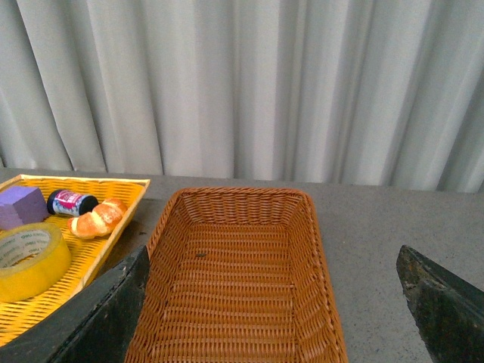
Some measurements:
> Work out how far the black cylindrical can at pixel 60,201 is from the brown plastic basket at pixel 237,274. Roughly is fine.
361 millimeters
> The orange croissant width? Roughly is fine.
47 millimeters
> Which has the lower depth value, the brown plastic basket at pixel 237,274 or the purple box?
the brown plastic basket
